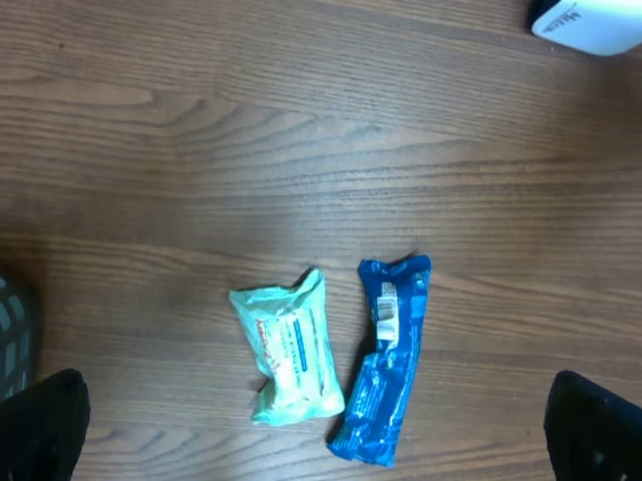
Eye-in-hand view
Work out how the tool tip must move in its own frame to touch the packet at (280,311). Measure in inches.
left 1 inch; down 5 inches; forward 9 inches
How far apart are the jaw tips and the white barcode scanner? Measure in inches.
16 inches
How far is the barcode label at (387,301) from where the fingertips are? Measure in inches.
11 inches
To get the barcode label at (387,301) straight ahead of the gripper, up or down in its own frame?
down
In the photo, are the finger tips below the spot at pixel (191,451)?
no
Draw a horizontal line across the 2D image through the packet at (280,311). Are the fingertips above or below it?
below
